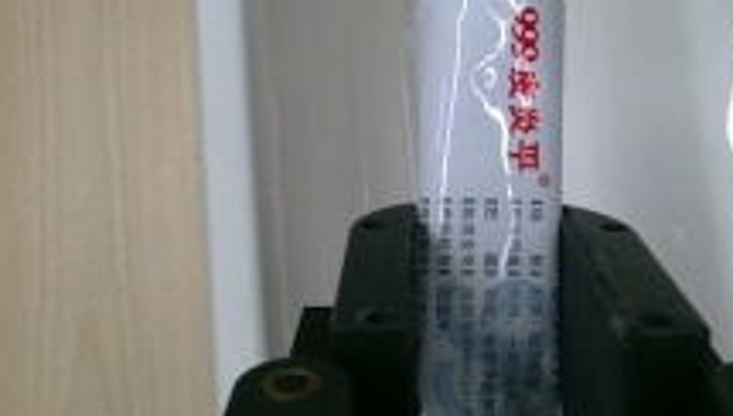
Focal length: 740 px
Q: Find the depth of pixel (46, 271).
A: Around 252mm
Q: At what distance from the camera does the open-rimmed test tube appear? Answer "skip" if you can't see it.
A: skip
